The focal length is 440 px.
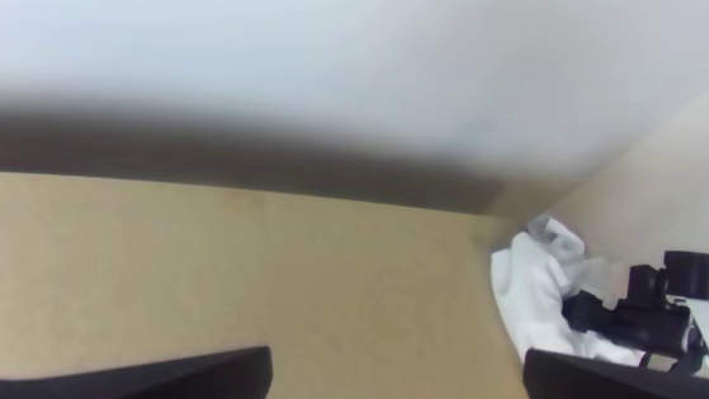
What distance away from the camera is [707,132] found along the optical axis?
32.55 inches

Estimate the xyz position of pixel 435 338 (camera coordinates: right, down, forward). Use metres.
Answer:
(0.085, 0.147, 0.439)

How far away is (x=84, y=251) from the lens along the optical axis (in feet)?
1.022

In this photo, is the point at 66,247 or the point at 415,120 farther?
the point at 415,120

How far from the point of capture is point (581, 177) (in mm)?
979

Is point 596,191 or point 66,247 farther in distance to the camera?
point 596,191

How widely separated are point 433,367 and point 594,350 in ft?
0.787

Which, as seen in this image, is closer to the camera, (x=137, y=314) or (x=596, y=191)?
(x=137, y=314)

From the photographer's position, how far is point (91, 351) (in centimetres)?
27.1

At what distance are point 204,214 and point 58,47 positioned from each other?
0.295 meters

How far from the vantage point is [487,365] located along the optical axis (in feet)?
1.476

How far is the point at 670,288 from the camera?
380mm

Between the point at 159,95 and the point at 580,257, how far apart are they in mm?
630

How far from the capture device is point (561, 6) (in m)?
0.522

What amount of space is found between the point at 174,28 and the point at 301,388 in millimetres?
406

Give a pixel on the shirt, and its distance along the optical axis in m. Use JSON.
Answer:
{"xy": [530, 285], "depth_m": 0.487}

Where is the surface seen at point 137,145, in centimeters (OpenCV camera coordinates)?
(-31.4, -8.5, 57.7)

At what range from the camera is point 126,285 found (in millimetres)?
315
